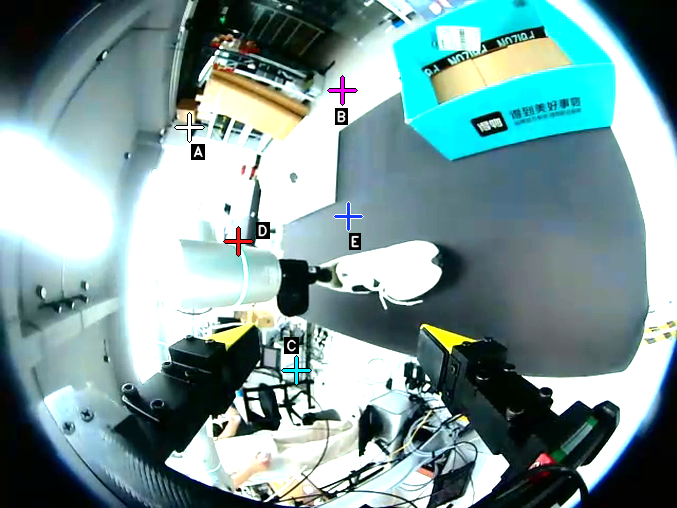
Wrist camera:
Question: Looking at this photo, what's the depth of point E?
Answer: Approximately 66 cm.

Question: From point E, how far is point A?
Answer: Approximately 574 cm.

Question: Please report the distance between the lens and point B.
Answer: Approximately 240 cm.

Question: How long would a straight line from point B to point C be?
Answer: Approximately 335 cm.

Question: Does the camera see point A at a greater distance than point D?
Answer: Yep.

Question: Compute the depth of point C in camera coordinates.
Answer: Approximately 197 cm.

